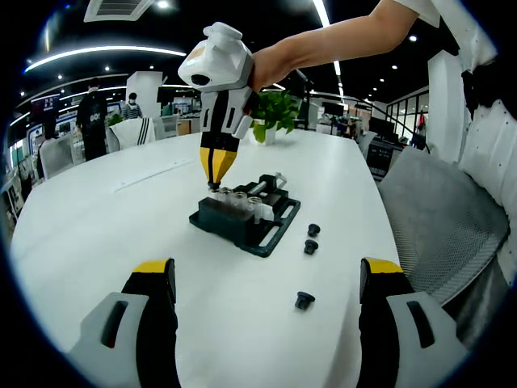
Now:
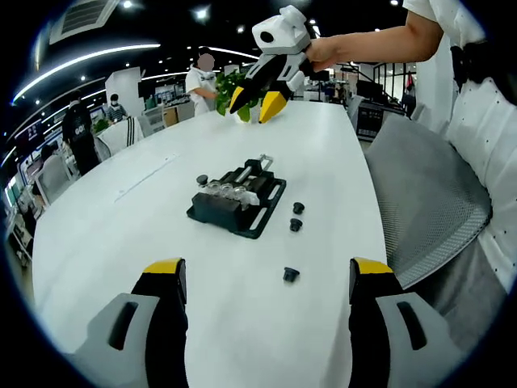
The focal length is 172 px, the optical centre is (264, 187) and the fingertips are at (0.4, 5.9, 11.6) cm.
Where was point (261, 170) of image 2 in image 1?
[275, 188]
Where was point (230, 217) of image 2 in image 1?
[240, 228]
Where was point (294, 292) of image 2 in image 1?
[307, 320]
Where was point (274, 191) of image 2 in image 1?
[287, 210]
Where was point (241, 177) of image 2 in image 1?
[254, 190]
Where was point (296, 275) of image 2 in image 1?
[310, 301]
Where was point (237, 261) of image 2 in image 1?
[243, 279]
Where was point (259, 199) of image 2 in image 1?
[274, 214]
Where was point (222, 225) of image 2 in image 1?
[228, 236]
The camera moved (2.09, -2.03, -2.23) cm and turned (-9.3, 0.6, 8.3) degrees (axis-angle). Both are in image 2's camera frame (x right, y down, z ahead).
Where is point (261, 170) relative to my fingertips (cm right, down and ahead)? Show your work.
Same point in image 1: (275, 188)
Lens distortion: small
Without the rotation = (275, 188) rotated by (9.3, -0.6, -8.3) degrees = (271, 158)
Parallax in y = 158 - 170 = -12 px
Pixels from centre = 158 - 187 = -29 px
Depth = (focal length × move down - pixels from centre × move ahead) / parallax = (172 × (-2.03) - (-29) × (-2.23)) / (-12) = (-349.16 - 64.67) / (-12) = -413.83 / (-12) = 34.5 cm
Right of the camera = (x - centre x) × depth / focal length = (261 - 264) × 34.5 / 172 = -0.6 cm
Down from the camera = (y - centre y) × depth / focal length = (170 - 187) × 34.5 / 172 = -3.4 cm
Offset = (right, down, depth) - fingertips = (-0.6, -3.4, 34.5) - (0.4, 5.9, 11.6) = (-1.0, -9.3, 22.9) cm
Between the fingers? no
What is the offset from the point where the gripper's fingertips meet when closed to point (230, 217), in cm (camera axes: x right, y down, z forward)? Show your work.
Same point in image 1: (240, 228)
Lens distortion: small
Without the rotation = (240, 228) rotated by (9.3, -0.6, -8.3) degrees = (243, 203)
Parallax in y = 203 - 217 = -14 px
Pixels from centre = 203 - 187 = 16 px
Depth = (focal length × move down - pixels from centre × move ahead) / parallax = (172 × (-2.03) - 16 × (-2.23)) / (-14) = (-349.16 - (-35.68)) / (-14) = -313.48 / (-14) = 22.4 cm
Right of the camera = (x - centre x) × depth / focal length = (230 - 264) × 22.4 / 172 = -4.4 cm
Down from the camera = (y - centre y) × depth / focal length = (217 - 187) × 22.4 / 172 = 3.9 cm
Offset = (right, down, depth) - fingertips = (-4.4, 3.9, 22.4) - (0.4, 5.9, 11.6) = (-4.8, -2.0, 10.8) cm
Between the fingers? no
